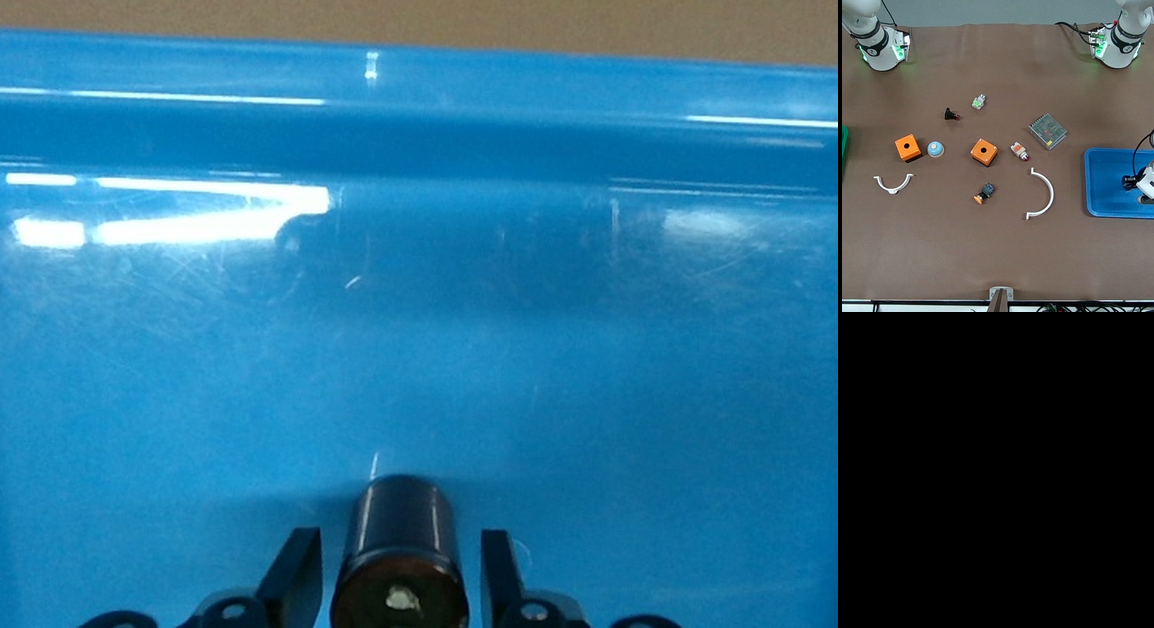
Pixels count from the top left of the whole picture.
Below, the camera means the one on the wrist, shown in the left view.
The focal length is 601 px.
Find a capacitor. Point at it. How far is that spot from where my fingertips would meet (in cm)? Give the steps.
Where the fingertips would meet: at (398, 584), depth ≈ 16.4 cm
Capacitor: at (400, 576), depth ≈ 12.7 cm
Ahead = object depth − fingertip depth = 12.7 − 16.4 = -3.7 cm
Right of the fingertips ≈ 0.3 cm
Down from the fingertips ≈ -1.6 cm
Straight-line distance = √(ahead² + right² + down²) = √((-3.7)² + 0.3² + (-1.6)²) = 4.0 cm
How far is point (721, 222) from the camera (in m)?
0.159
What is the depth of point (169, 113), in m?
0.127
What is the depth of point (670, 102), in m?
0.128
